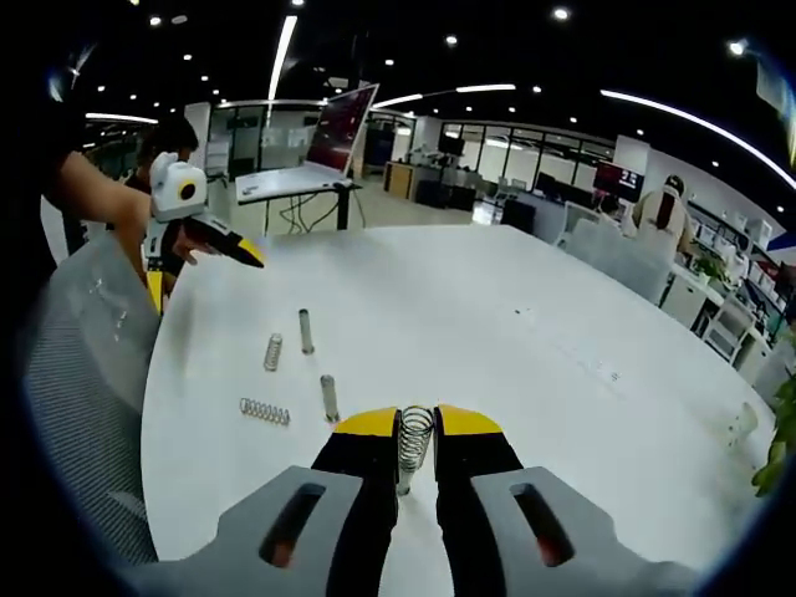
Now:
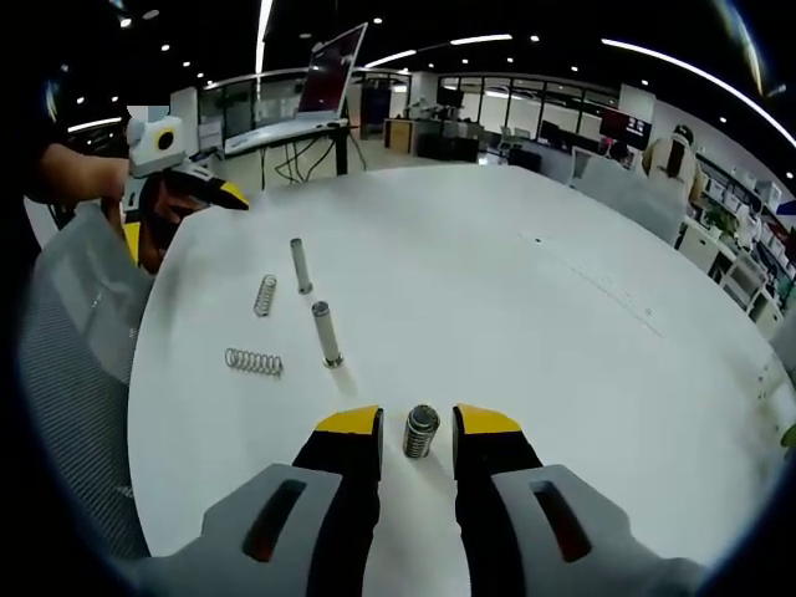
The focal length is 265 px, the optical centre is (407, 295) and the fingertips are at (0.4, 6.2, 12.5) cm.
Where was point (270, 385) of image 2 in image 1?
[278, 432]
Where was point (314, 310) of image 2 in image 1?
[322, 382]
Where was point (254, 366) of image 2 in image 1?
[264, 414]
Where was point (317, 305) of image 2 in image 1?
[325, 377]
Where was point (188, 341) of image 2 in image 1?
[202, 383]
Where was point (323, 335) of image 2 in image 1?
[327, 396]
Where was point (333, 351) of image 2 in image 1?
[333, 409]
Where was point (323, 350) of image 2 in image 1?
[325, 407]
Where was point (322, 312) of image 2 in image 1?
[328, 383]
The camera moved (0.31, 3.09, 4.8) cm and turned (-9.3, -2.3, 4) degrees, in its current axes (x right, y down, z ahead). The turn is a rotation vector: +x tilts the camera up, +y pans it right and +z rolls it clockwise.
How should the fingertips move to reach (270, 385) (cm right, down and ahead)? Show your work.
Same point in image 1: (278, 432)
Lens distortion: too large to triangulate
Depth by eye ≈ 17.7 cm
Right of the camera ≈ -10.6 cm
Down from the camera ≈ 7.0 cm
From the fingertips = (right, down, depth) - fingertips = (-10.6, 7.0, 17.7) - (0.4, 6.2, 12.5) = (-11.0, 0.8, 5.2) cm
If I closed now, would that point be between the fingertips? no
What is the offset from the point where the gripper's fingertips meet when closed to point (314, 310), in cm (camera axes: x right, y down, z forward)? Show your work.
Same point in image 1: (322, 382)
Lens distortion: too large to triangulate
Depth by eye ≈ 16.4 cm
Right of the camera ≈ -6.1 cm
Down from the camera ≈ 1.0 cm
From the fingertips = (right, down, depth) - fingertips = (-6.1, 1.0, 16.4) - (0.4, 6.2, 12.5) = (-6.5, -5.2, 3.9) cm
If I closed now, would that point be between the fingertips? no
